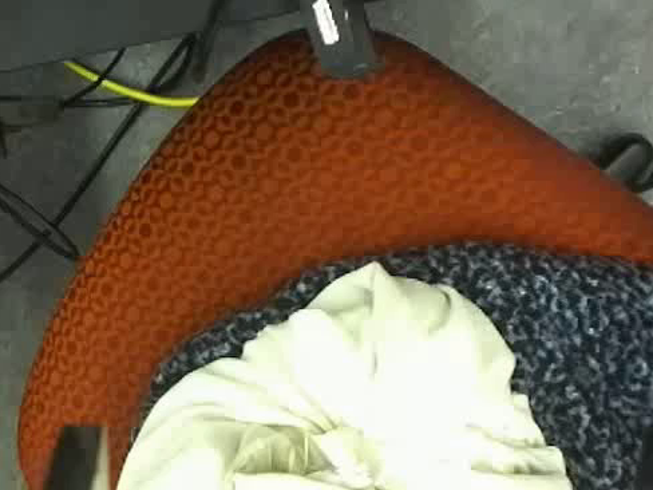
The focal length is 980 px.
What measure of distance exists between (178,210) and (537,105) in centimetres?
57.6

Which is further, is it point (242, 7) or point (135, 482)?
point (135, 482)

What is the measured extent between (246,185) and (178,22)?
0.271 meters

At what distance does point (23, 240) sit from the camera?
1274 millimetres

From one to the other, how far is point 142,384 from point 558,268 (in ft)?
1.060

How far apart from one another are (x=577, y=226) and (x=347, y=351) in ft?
0.605

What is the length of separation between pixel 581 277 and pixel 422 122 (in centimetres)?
15.1

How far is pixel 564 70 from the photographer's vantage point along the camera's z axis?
118.4 cm

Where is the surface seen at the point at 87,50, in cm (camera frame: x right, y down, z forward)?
(-11.8, -9.6, 48.3)

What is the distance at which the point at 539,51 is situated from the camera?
1.185 m

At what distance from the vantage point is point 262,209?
73.7cm

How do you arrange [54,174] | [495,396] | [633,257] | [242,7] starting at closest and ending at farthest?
[242,7], [495,396], [633,257], [54,174]

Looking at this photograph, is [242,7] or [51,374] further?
[51,374]

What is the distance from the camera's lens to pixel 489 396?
0.610m

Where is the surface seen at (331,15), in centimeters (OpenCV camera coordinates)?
(0.1, -9.5, 42.6)

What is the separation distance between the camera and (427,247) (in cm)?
69.5

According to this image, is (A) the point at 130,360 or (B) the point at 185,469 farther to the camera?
(A) the point at 130,360

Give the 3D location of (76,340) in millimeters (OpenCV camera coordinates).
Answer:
(-204, 78, 784)

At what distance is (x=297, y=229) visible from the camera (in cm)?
73.2

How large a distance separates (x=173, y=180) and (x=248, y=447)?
0.793 ft

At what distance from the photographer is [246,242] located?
29.20 inches

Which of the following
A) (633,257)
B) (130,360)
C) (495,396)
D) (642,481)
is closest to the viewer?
(642,481)

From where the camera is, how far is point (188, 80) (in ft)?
3.975
